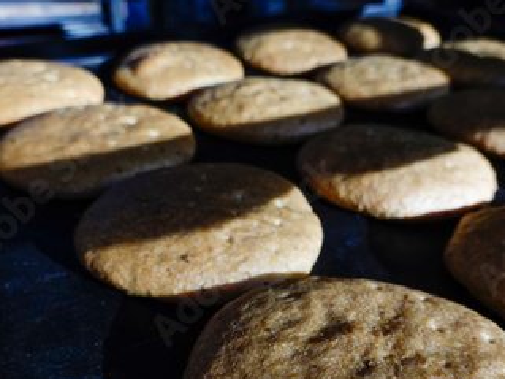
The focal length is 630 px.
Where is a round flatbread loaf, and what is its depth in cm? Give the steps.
Position in the image: (198, 232)
Endpoints: (75, 238), (318, 225)
Span in pixels = sqrt((318 - 75)^2 + (238 - 225)^2) = 243 px
True span ≈ 11.0 cm
Depth = focal length * true span / span in pixels = 630 * 11.0 / 243 = 28.5 cm
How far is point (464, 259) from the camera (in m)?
0.289
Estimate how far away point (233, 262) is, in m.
0.273
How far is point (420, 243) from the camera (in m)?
0.316
